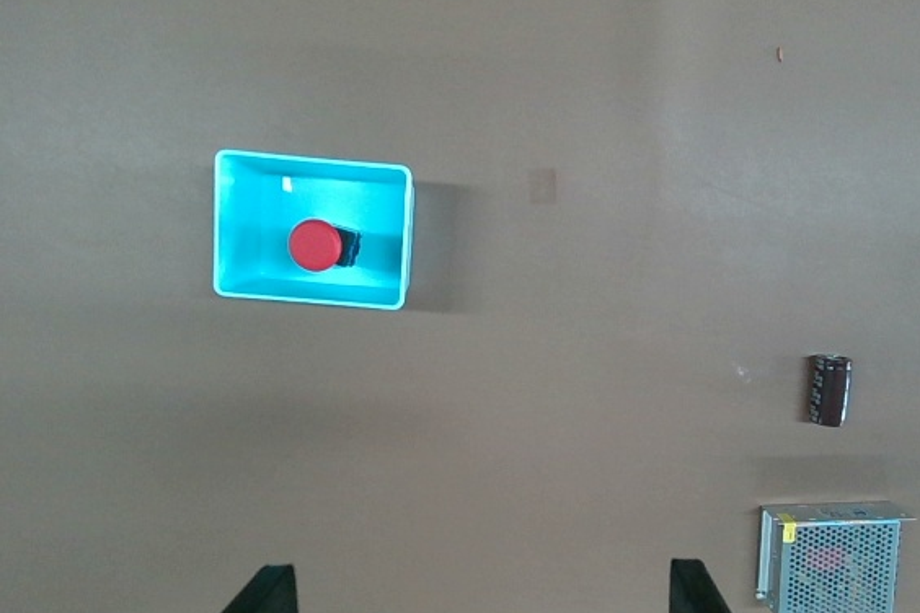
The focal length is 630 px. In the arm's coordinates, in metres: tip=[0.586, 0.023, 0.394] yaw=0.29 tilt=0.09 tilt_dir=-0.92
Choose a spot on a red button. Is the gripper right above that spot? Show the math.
Red button: at (317, 248)
Going straight down, the gripper lands at: (501, 331)
Gap right in the picture: about -0.133 m
Gap up in the picture: about 0.077 m
Picture right, in the arm's axes = (cos(yaw), sin(yaw)) = (cos(0.29), sin(0.29)) = (0.958, 0.286)
Picture up, in the arm's axes = (-sin(yaw), cos(yaw)) = (-0.286, 0.958)
Move = gap right * picture right + gap up * picture up = -0.133 * (0.958, 0.286) + 0.077 * (-0.286, 0.958) = (-0.149, 0.036) m
Goal = tip + move = (0.586, 0.023) + (-0.149, 0.036) = (0.437, 0.059) m
Length of the move = sqrt((-0.149)^2 + 0.036^2) = 0.153 m
Lined up (within 0.02 m)? 0.153 >= 0.02, so no
